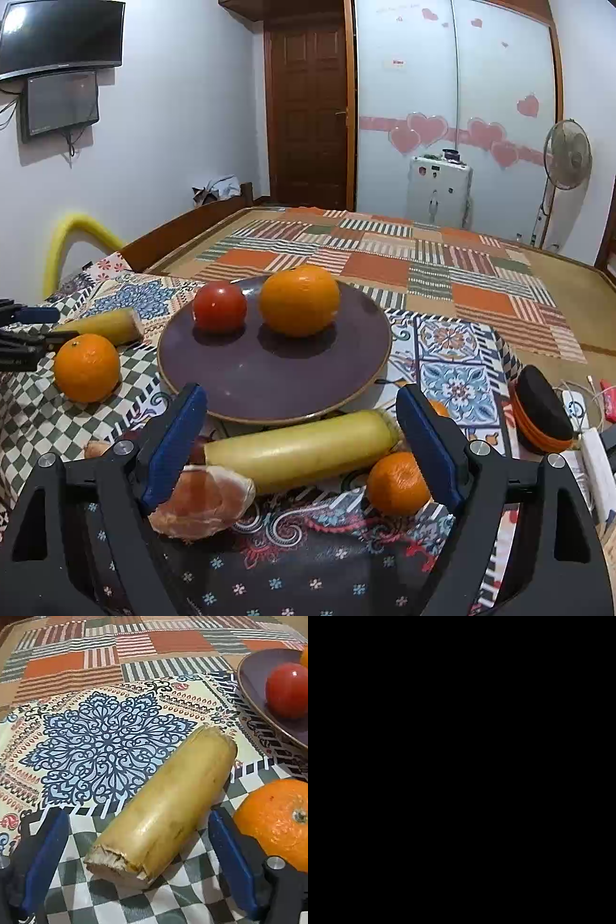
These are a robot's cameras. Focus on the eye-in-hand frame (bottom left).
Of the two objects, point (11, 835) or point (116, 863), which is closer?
point (116, 863)

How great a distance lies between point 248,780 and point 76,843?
0.12m

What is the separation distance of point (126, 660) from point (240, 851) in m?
0.66

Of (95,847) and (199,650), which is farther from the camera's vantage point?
(199,650)

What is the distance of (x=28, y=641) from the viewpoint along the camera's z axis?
77.6cm

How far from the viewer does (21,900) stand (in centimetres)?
6.1

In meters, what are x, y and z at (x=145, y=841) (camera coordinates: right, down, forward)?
(-0.004, 0.033, 0.114)

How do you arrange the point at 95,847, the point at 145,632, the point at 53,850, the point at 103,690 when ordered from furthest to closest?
the point at 145,632
the point at 103,690
the point at 95,847
the point at 53,850

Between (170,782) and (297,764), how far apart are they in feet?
0.39

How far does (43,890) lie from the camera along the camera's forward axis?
2.97 inches

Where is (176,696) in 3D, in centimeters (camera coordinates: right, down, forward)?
(2.3, -7.1, 24.1)

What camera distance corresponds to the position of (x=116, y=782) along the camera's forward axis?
17.7 cm

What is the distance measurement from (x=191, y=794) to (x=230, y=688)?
16.4 centimetres

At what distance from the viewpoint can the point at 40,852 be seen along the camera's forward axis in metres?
0.08

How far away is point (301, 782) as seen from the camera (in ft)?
0.39

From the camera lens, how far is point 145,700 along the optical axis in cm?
23.8

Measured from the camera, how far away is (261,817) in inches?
4.32

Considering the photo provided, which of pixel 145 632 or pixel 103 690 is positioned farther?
pixel 145 632

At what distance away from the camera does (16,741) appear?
0.20m

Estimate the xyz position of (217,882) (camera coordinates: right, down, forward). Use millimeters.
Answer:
(36, 64, 132)

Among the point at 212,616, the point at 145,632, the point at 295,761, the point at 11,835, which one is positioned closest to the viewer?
the point at 11,835

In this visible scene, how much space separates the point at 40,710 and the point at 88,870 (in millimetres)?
176
